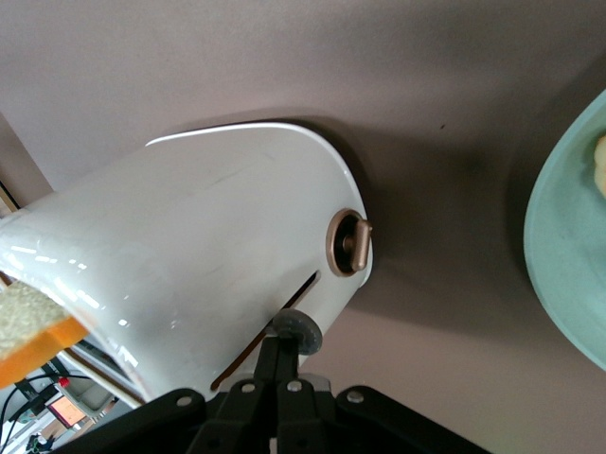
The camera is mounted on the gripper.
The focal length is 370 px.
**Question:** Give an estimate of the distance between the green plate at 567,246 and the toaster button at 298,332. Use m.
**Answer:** 0.136

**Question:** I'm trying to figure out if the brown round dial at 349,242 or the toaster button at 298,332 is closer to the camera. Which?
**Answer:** toaster button

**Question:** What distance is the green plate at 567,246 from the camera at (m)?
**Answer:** 0.175

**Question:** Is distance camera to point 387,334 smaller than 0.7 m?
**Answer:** yep

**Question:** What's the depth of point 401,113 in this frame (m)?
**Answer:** 0.197

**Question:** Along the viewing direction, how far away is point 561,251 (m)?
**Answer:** 0.176

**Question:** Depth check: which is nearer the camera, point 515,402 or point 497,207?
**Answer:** point 497,207

